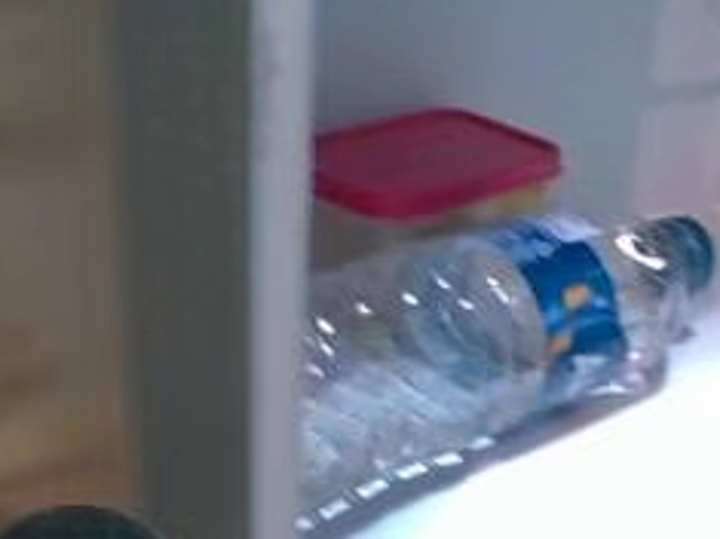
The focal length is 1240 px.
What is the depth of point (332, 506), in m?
0.33
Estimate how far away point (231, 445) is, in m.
0.22
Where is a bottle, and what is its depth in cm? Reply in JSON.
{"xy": [482, 350], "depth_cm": 35.4}
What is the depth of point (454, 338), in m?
0.35
